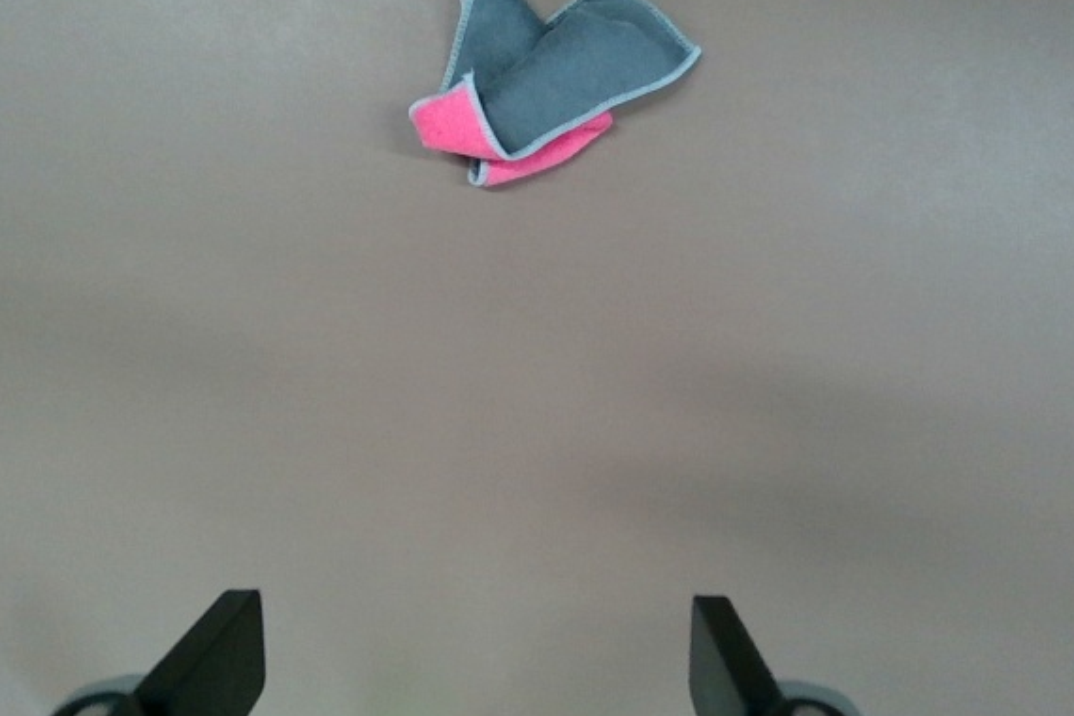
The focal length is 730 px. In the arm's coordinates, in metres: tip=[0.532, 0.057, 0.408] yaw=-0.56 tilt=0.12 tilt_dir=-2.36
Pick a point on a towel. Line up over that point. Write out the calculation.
Towel: at (530, 95)
Going straight down, the gripper lands at: (526, 302)
Gap right in the picture ≈ 0.005 m
Gap up in the picture ≈ 0.146 m
Picture right, in the arm's axes = (cos(yaw), sin(yaw)) = (cos(-0.56), sin(-0.56)) = (0.847, -0.531)
Picture up, in the arm's axes = (-sin(yaw), cos(yaw)) = (0.531, 0.847)
Move = gap right * picture right + gap up * picture up = 0.005 * (0.847, -0.531) + 0.146 * (0.531, 0.847) = (0.082, 0.121) m
Goal = tip + move = (0.532, 0.057) + (0.082, 0.121) = (0.614, 0.178) m
Distance to move = sqrt(0.082^2 + 0.121^2) = 0.146 m
Lined up to begin with (within 0.02 m)? 0.146 >= 0.02, so no
